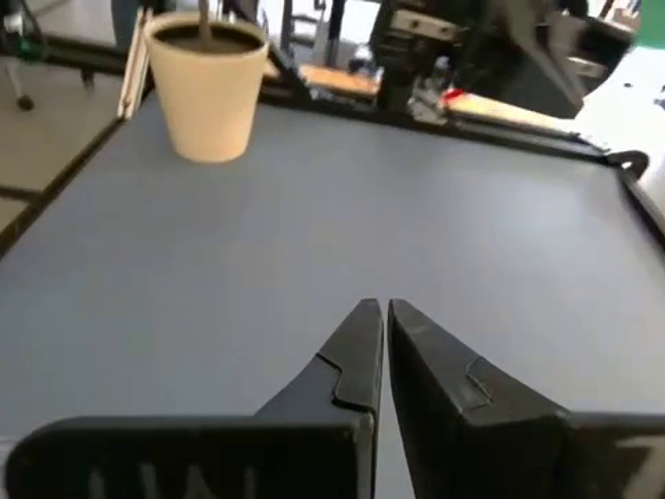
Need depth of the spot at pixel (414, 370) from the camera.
Around 8 centimetres.
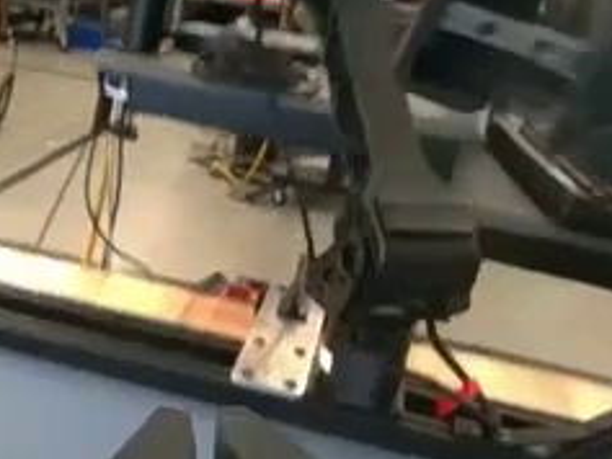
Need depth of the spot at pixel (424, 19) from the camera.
Around 31 centimetres.
